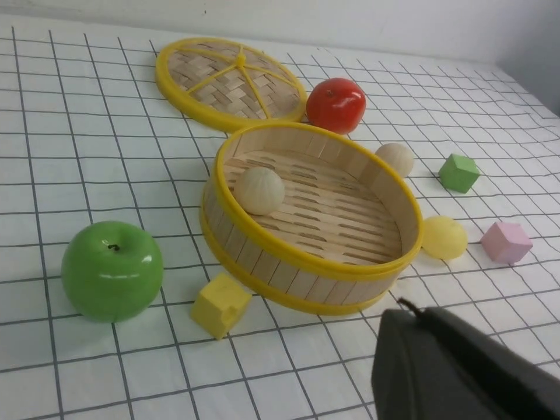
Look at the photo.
Query: Sweeping the green apple closer to the pink cube at pixel 506,241: fingers go on which side of the green apple, right or left, in the camera view?
Result: left
Query: Going sideways from the left border of the picture to the green apple, would the path cross the pink cube at pixel 506,241's horizontal position?
Result: no
Query: For a product photo, which of the green apple or the basket at pixel 339,225 would fit in the smaller light tent?
Result: the green apple
Query: Does the green apple fall short of being as far from the camera as the pink cube at pixel 506,241?
Result: yes
Query: Suppose the green apple and the pink cube at pixel 506,241 were shifted, keeping their distances from the camera, so it looked straight through both. Which would be in front, the pink cube at pixel 506,241 or the green apple?
Result: the green apple
Query: If the basket at pixel 339,225 were laid flat and centered on top of the pink cube at pixel 506,241, would it overhang the edges?
Result: yes
